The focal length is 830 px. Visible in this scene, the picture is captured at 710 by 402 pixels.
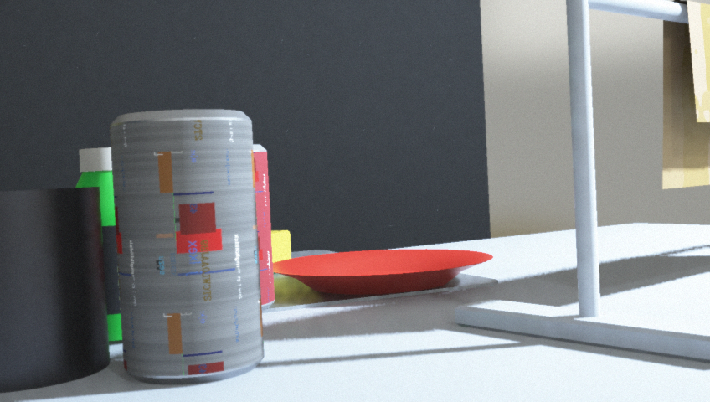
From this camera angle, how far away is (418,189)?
4.589 ft

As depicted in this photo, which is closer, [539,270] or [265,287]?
[265,287]

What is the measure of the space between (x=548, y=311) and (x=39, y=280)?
10.05 inches

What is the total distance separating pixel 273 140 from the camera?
1.263m

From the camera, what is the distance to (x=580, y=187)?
0.416 metres

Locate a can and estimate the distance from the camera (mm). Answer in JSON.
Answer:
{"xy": [187, 244], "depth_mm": 364}

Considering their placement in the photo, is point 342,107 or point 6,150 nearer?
point 6,150

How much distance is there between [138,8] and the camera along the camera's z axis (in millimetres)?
1159

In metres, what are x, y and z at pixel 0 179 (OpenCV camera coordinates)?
(-0.457, -0.027, 1.069)

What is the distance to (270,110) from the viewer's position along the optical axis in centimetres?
126.0

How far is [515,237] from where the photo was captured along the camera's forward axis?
3.420 feet

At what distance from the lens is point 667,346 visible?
374mm

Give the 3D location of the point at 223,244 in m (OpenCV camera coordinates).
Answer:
(-0.059, 0.020, 0.371)

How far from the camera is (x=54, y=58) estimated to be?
1102 mm

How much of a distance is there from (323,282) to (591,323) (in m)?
0.239

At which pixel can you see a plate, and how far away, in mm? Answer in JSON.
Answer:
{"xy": [379, 265], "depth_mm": 710}

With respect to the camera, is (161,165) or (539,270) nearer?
(161,165)

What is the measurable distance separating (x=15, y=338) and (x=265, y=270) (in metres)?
0.198

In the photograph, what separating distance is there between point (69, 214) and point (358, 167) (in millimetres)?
964
